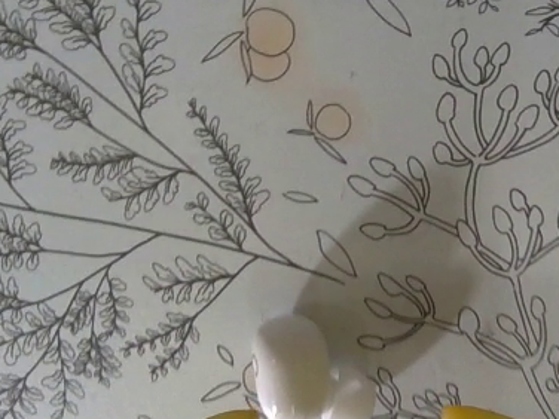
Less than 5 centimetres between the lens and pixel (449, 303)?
No
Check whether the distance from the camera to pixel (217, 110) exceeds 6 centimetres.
Yes
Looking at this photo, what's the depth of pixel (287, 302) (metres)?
The camera is 0.118 metres from pixel (287, 302).
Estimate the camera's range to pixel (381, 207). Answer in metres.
0.112 metres or so.
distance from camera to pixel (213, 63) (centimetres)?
It's roughly 11.3 centimetres from the lens.
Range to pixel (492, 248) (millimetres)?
Somewhere near 109 millimetres.
